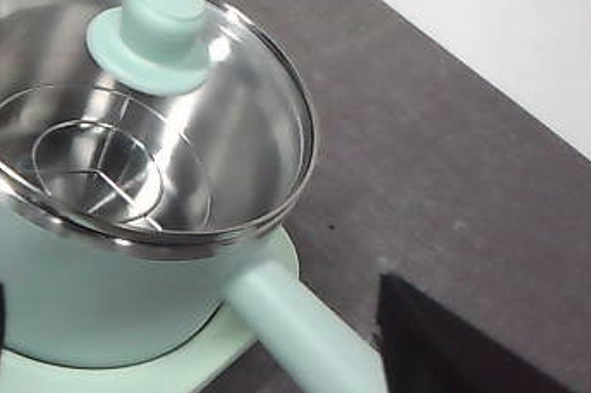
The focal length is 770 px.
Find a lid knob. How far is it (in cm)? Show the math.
Pixel: (145, 42)
Edges: (124, 0), (196, 87)
Size in pixels = sqrt((196 - 124)**2 + (87 - 0)**2) = 113 px
Real size ~ 4.2 cm
Depth = focal length * real size / size in pixels = 770 * 4.2 / 113 = 28.6 cm
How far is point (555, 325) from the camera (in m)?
0.51
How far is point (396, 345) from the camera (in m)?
0.11
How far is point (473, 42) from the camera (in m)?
0.70
